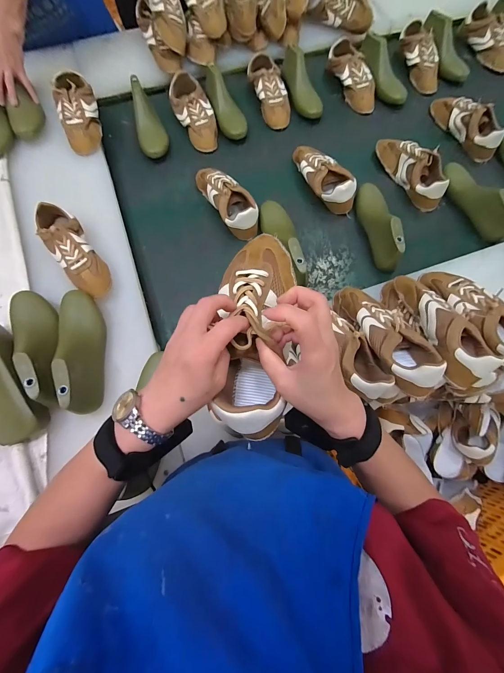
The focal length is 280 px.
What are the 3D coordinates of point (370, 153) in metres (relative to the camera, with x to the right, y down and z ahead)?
(0.348, -0.538, 0.818)

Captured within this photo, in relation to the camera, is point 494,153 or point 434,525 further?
point 494,153

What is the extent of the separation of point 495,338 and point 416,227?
40.1 centimetres

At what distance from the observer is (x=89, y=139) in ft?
2.42

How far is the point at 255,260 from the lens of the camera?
1.076 ft

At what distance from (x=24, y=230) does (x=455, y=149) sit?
117.2cm

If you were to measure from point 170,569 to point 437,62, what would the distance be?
4.528 feet

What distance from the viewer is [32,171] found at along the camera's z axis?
28.01 inches

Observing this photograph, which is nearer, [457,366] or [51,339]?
[457,366]

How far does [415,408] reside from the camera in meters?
0.85

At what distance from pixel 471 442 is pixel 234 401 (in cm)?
78.8

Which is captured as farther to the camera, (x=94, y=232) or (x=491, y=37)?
(x=491, y=37)

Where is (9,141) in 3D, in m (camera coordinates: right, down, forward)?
(-0.637, -0.513, 0.729)

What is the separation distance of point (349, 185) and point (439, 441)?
2.454ft

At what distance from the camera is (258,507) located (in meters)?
0.22

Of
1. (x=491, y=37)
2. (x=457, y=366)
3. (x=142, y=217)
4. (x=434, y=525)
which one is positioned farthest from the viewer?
(x=491, y=37)

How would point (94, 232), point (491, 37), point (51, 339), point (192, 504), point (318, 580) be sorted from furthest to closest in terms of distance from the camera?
point (491, 37)
point (94, 232)
point (51, 339)
point (192, 504)
point (318, 580)

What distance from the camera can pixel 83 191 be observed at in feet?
2.31

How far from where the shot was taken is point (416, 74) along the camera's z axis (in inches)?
35.15

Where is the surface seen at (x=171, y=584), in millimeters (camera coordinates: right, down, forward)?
(-49, 151, 170)

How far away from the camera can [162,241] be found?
722 mm

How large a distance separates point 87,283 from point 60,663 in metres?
0.60

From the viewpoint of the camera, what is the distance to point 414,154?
0.73 m
